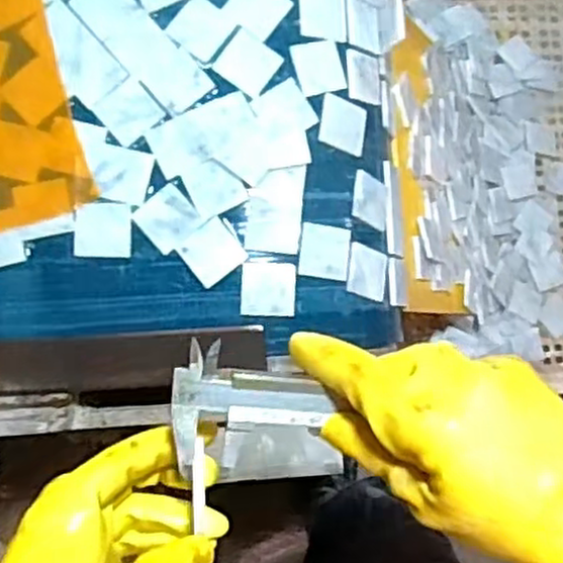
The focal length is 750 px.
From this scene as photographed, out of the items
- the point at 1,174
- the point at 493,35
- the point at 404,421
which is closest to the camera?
the point at 404,421

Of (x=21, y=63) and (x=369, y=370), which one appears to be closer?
(x=369, y=370)

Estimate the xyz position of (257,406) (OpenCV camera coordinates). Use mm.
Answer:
(-11, 61, 369)

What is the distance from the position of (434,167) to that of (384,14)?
0.598 ft

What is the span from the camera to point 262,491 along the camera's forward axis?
3.443 ft

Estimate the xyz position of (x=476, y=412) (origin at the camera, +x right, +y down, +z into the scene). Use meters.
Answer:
(0.086, 0.057, 0.326)

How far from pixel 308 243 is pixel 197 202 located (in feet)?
0.331

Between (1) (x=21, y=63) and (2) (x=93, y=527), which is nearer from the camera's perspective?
(2) (x=93, y=527)

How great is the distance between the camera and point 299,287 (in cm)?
64.8

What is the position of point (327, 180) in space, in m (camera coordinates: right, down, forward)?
(0.042, -0.090, 0.664)

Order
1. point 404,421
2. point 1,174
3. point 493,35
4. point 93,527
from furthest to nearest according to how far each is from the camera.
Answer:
point 493,35 > point 1,174 > point 93,527 > point 404,421

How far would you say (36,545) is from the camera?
35.8cm

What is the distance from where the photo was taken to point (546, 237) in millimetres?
974

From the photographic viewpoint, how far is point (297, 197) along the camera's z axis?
64.9 centimetres

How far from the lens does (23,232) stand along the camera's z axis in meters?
0.637

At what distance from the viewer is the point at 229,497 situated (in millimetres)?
1031

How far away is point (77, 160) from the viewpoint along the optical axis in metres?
0.638

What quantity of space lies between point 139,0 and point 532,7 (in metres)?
0.590

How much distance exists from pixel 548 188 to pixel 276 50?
0.501 meters

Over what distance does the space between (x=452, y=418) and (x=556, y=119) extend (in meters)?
0.782

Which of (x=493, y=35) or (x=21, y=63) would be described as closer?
(x=21, y=63)

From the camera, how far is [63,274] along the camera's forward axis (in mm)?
640

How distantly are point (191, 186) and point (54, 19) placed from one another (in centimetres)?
17.9
